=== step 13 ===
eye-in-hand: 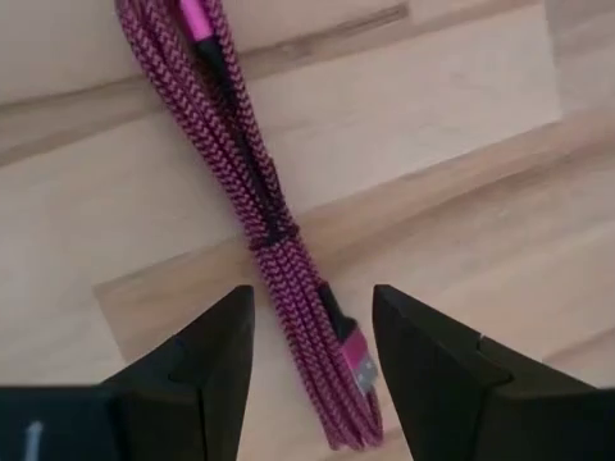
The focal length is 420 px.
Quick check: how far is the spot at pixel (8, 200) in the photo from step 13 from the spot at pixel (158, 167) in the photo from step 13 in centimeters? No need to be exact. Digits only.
4
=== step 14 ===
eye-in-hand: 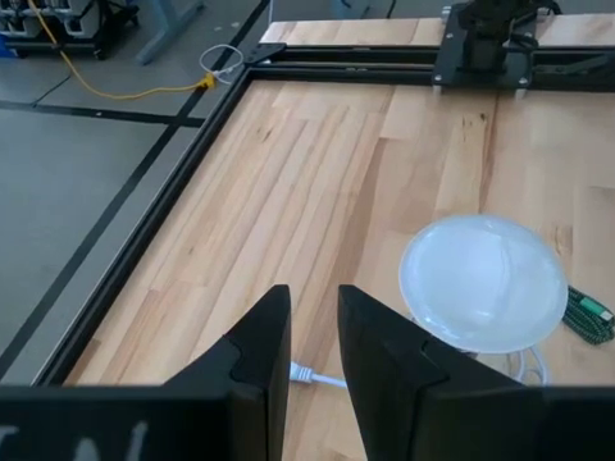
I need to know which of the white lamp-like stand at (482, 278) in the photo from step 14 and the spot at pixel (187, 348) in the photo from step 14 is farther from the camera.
spot at pixel (187, 348) in the photo from step 14
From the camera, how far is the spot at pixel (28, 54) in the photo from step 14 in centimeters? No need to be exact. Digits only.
299
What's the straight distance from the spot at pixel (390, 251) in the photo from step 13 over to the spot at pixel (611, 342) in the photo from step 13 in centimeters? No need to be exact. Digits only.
12
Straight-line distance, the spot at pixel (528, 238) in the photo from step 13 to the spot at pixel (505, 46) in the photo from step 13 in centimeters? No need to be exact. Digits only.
7
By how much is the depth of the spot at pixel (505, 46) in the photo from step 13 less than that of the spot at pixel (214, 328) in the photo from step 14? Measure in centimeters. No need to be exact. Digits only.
30
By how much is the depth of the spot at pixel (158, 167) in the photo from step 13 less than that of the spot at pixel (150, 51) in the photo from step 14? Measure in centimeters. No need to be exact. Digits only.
248
